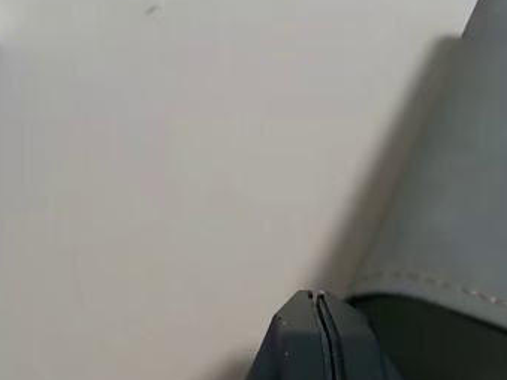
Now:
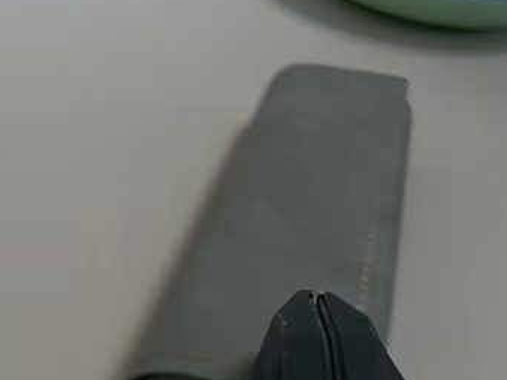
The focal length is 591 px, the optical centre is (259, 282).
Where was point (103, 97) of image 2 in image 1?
out of view
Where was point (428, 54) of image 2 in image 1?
out of view
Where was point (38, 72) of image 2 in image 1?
out of view
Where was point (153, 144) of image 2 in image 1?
[349, 48]
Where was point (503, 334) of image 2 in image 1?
out of view
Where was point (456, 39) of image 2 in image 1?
out of view
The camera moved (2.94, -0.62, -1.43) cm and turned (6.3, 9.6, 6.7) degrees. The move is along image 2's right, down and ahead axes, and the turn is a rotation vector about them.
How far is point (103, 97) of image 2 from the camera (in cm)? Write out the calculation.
Match in image 1: out of view, so can't triangulate
Depth ≈ 25.0 cm
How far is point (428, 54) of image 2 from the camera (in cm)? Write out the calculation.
Match in image 1: out of view, so can't triangulate
Depth ≈ 31.6 cm
